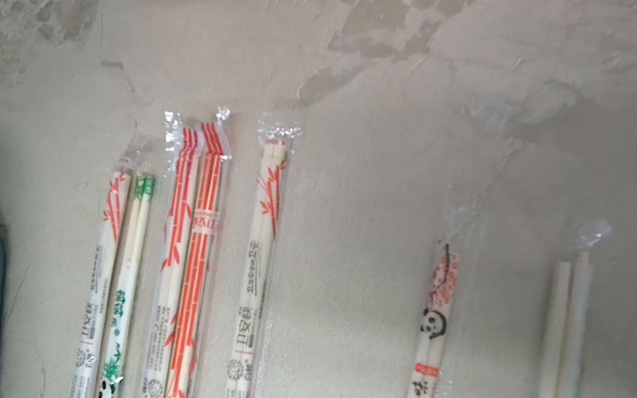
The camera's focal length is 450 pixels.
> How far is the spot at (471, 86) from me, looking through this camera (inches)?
Roughly 8.5 inches.
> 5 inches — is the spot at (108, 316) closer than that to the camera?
No.
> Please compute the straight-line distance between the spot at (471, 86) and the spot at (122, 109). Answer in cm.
Roughly 19.1 centimeters.
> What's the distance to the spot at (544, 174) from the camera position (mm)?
Roughly 200 millimeters.
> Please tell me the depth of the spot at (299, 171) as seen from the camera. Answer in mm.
Roughly 227 millimeters.
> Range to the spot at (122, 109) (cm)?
Roughly 26.6 centimeters.
